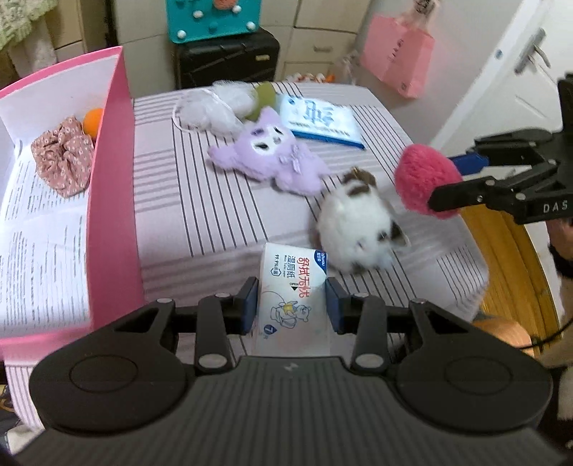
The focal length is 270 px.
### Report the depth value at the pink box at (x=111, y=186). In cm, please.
16.1 centimeters.

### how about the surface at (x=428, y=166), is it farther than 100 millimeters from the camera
Yes.

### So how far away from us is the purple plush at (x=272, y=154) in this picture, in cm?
26.0 centimeters.

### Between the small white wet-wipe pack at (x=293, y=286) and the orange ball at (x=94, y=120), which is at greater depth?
The orange ball.

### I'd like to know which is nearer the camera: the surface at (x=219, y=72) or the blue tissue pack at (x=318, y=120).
The blue tissue pack at (x=318, y=120).

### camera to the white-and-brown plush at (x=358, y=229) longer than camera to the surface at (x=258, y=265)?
No.

